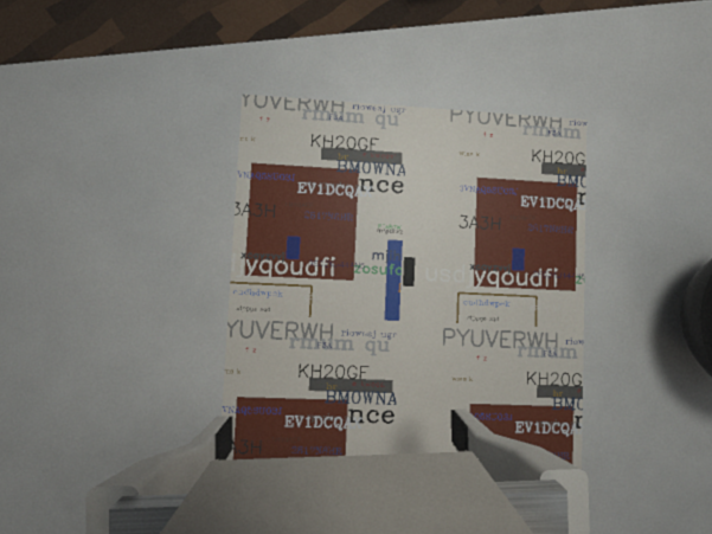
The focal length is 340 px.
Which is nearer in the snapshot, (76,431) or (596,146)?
(76,431)

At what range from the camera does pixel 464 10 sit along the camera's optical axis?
0.693 ft

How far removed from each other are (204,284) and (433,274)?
13.2 centimetres

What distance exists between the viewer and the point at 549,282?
20.6cm

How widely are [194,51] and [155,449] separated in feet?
0.748

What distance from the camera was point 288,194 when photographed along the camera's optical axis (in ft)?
0.651

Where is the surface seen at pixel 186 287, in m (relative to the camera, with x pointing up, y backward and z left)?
(-0.011, -0.193, 0.096)

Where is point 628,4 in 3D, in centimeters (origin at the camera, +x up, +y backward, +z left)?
(16.7, -21.8, -17.3)

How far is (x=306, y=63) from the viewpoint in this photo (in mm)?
203

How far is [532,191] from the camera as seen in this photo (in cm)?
20.8

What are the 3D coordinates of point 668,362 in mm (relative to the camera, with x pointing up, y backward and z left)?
(-58, -208, -190)

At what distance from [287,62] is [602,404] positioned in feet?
0.909

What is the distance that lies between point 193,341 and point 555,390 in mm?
212

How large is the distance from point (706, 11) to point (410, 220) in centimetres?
23.7

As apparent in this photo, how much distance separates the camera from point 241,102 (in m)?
0.199

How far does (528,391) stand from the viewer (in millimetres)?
202

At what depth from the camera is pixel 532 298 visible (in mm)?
205

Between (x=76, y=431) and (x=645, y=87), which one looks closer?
(x=76, y=431)

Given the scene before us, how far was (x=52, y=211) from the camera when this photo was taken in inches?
7.49

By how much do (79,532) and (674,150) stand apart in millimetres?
411
